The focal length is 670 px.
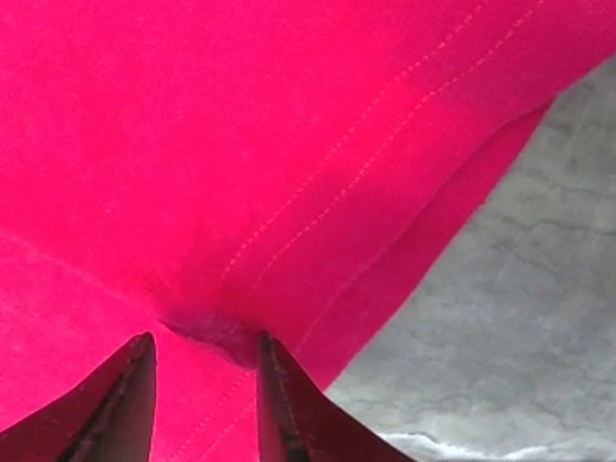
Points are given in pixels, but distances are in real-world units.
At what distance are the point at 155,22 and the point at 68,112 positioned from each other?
25 millimetres

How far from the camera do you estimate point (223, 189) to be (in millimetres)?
138

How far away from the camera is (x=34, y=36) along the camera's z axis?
0.394 ft

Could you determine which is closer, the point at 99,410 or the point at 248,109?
the point at 99,410

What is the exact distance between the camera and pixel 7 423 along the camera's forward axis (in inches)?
6.99

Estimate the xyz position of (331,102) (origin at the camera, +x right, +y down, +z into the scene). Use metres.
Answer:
(0.004, -0.024, 0.131)

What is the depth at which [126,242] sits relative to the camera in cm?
14.3

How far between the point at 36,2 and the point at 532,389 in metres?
0.146

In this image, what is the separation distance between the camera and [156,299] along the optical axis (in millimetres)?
153

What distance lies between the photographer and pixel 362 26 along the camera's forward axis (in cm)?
12.4

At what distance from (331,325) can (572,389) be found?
0.221 feet

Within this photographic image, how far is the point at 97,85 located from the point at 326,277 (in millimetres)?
63

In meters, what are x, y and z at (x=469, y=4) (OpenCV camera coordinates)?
(0.028, -0.039, 0.122)

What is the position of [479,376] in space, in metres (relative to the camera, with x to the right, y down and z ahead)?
(0.043, 0.037, 0.174)

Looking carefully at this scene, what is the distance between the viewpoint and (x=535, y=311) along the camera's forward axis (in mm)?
164

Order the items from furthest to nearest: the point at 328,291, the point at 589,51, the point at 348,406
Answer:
the point at 348,406, the point at 328,291, the point at 589,51

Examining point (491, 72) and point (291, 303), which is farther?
point (291, 303)

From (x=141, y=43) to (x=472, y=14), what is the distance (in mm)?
59

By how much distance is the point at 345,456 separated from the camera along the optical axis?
81 mm

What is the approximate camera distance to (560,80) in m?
0.130

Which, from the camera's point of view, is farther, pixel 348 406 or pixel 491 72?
pixel 348 406

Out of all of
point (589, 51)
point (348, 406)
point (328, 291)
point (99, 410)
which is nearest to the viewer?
point (99, 410)
